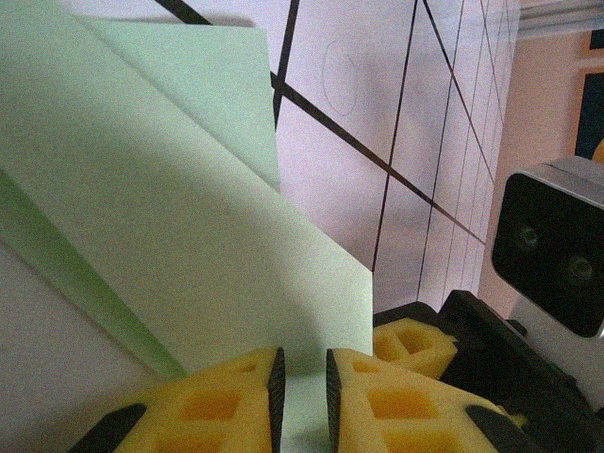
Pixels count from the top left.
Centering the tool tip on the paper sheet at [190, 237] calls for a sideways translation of 2.5 cm left.
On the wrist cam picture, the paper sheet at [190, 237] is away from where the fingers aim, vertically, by 3.5 cm up.
